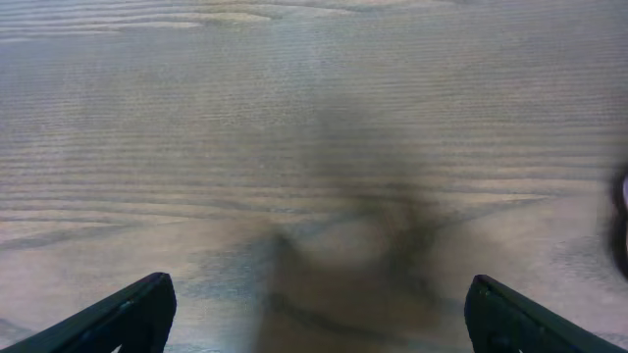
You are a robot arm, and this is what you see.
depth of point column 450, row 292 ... 169 millimetres.
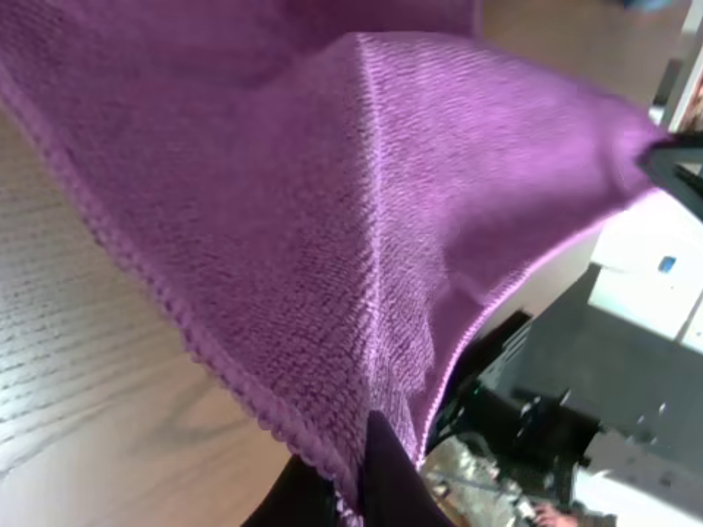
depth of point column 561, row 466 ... 471 millimetres.
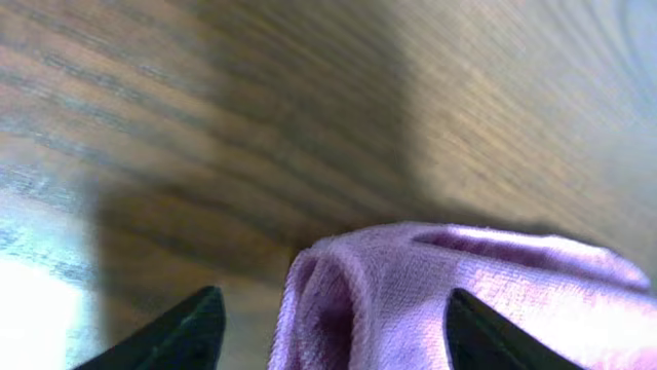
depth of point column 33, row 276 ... 85 millimetres.
